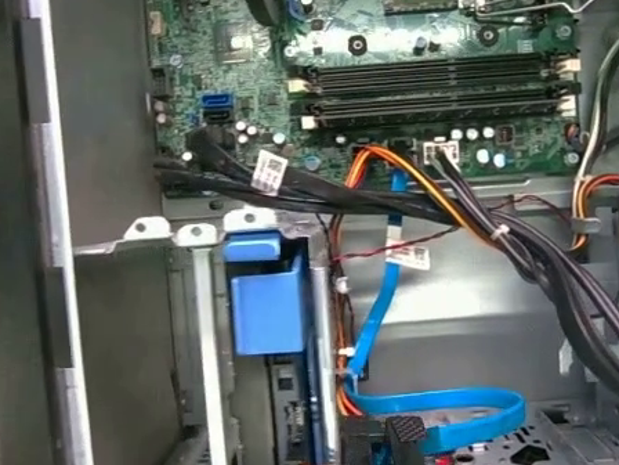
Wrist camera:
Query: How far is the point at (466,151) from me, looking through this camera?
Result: 12.2 inches
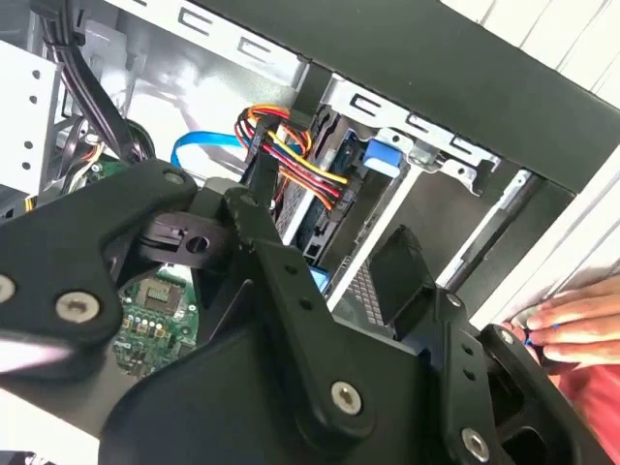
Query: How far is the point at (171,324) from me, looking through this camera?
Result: 15.9 inches
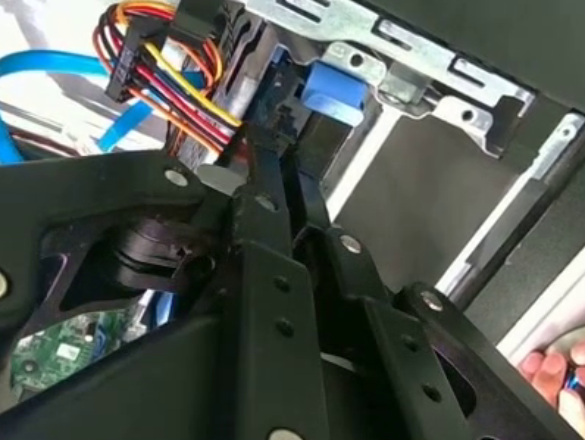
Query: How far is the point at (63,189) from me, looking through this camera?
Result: 3.5 inches
